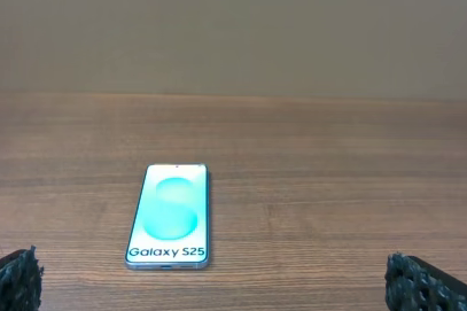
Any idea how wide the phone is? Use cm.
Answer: 7.0
